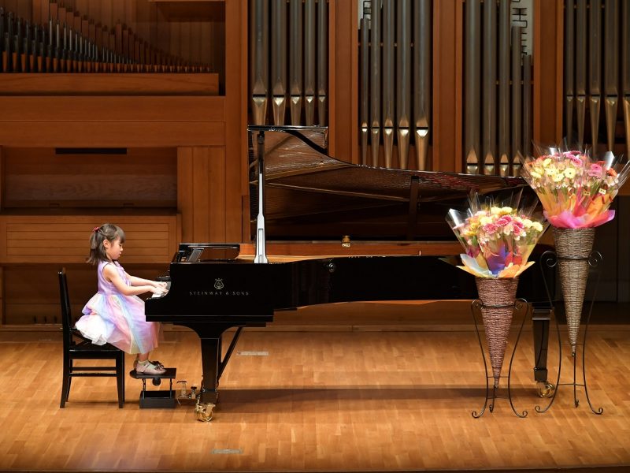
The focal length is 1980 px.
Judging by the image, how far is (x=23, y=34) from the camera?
13.9 meters

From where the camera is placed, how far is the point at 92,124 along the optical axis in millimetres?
13788

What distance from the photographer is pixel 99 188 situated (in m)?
14.7

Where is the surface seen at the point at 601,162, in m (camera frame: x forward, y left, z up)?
(9.13, -1.32, 0.34)

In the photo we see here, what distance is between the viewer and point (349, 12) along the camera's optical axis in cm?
1370

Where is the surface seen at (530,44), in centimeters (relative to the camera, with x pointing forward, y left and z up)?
(1410, -153, 137)

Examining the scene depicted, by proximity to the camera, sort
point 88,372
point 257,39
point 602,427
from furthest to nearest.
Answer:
point 257,39 > point 88,372 > point 602,427

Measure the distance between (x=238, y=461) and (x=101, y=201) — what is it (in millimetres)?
6784

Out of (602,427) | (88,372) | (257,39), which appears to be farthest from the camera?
(257,39)

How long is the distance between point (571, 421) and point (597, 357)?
3.03 m

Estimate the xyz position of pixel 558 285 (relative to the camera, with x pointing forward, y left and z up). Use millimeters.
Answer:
(16327, -2010, -406)

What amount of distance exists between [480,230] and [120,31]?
5724 millimetres

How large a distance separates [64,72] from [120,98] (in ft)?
1.52

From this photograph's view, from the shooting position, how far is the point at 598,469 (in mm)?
7893

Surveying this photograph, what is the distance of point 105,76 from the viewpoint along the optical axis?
13773mm

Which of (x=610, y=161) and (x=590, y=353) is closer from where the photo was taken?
(x=610, y=161)

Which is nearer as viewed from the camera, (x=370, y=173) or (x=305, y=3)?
(x=370, y=173)

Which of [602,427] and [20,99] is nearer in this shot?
[602,427]

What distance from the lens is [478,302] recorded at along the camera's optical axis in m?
9.41

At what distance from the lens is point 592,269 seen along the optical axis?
1543 centimetres

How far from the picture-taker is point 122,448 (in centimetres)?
846

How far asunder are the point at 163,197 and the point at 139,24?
1.30 m

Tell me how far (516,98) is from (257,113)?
179cm
